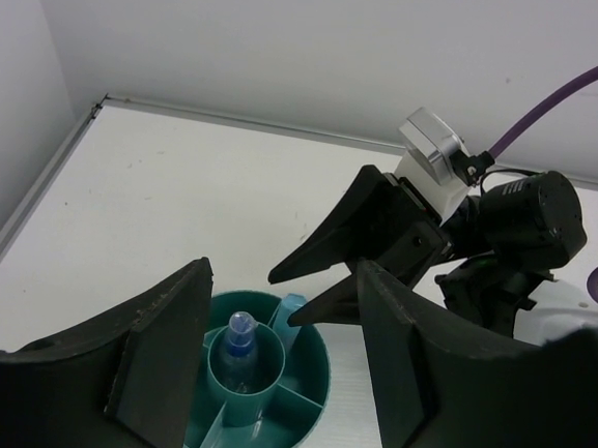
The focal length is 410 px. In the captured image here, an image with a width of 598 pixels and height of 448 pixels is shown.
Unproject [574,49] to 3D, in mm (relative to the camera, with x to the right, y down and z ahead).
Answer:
(425, -270, 614)

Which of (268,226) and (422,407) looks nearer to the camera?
(422,407)

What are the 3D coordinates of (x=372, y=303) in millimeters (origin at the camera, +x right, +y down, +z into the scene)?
(22, 24, 123)

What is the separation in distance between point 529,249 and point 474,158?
3.56 inches

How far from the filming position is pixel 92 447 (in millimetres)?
69

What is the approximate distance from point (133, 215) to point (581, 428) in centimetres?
55.1

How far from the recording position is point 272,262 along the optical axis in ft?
1.701

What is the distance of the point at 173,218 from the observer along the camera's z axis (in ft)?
1.767

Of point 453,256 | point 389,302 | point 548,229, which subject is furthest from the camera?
point 453,256

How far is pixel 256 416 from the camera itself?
0.359 meters

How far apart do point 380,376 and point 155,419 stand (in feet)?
0.191

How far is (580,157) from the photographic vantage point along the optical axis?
2.526 ft

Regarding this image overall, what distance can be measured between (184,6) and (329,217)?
456 mm

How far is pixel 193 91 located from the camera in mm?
692

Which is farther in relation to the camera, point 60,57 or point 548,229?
point 60,57

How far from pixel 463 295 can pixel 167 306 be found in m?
0.291

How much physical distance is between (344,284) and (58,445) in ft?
0.782

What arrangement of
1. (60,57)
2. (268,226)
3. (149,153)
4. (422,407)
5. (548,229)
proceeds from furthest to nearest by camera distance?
(60,57) > (149,153) > (268,226) > (548,229) > (422,407)

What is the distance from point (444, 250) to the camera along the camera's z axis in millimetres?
275

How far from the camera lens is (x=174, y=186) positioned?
573 mm

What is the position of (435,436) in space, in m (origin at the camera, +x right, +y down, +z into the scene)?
(0.023, 0.036, 0.069)

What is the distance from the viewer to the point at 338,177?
0.636m

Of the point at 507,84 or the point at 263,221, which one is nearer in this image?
the point at 263,221
